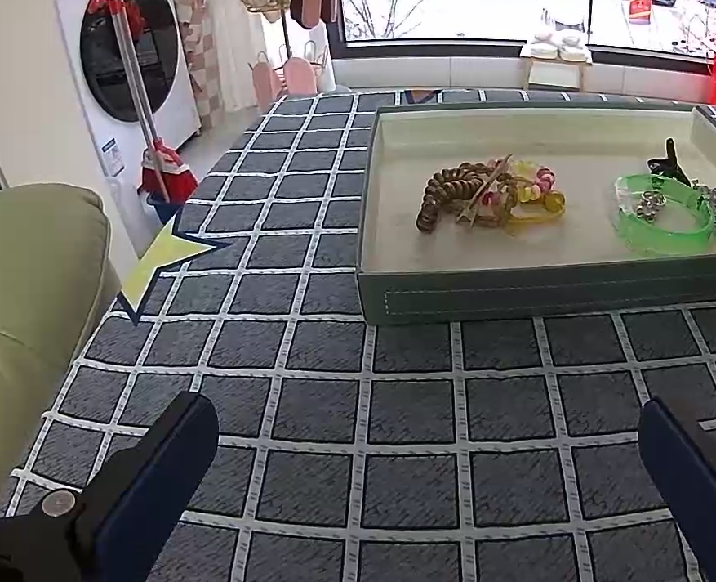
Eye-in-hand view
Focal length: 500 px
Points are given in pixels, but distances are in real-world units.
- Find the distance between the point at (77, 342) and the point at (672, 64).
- 218.8 cm.
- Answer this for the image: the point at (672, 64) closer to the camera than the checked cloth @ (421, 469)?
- No.
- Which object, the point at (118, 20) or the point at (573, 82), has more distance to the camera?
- The point at (573, 82).
